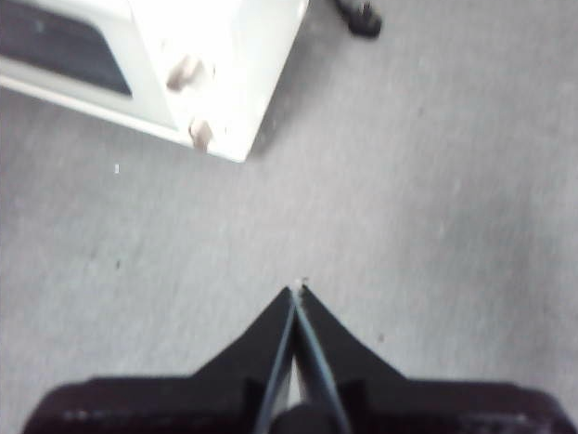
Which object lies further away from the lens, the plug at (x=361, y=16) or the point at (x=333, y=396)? Of the plug at (x=361, y=16) and the point at (x=333, y=396), the camera is farther from the plug at (x=361, y=16).
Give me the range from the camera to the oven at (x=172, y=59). The estimated depth of the oven at (x=172, y=59) from the camera is 28.0 cm.
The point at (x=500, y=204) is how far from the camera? The point at (x=500, y=204) lies at roughly 43.0 cm from the camera.
